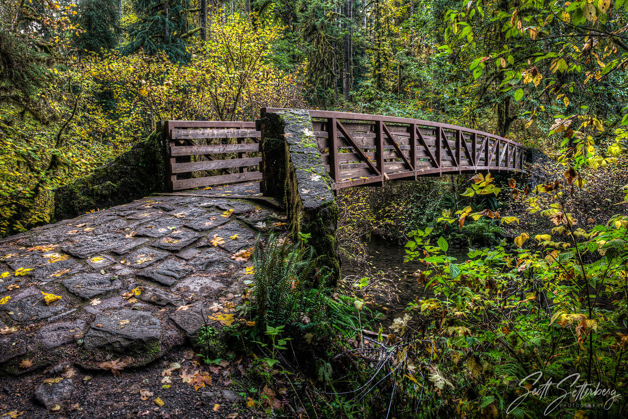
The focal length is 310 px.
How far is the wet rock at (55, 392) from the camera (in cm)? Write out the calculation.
Endpoints: (38, 401), (70, 379)
True span ≈ 23.3 cm
Span in pixels = √((70 - 38)² + (401 - 379)²) = 39 px
Depth = focal length · true span / span in pixels = 310 · 23.3 / 39 = 185.2 cm
